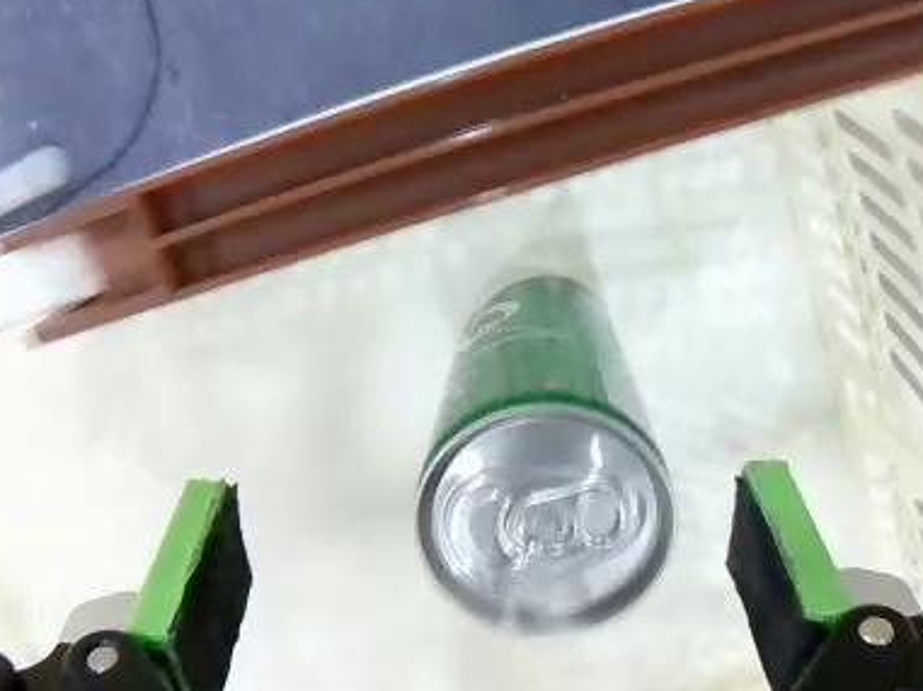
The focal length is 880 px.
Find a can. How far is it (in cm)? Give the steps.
Position in the image: (543, 490)
Endpoints: (417, 504), (643, 418)
Size in pixels = √((643 - 417)² + (504 - 418)²) = 242 px
Physical size ≈ 4.7 cm
Distance from the camera = focal length · physical size / size in pixels = 880 · 4.7 / 242 = 17.1 cm
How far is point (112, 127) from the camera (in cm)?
112.0
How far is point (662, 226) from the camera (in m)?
0.282
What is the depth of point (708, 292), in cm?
28.6
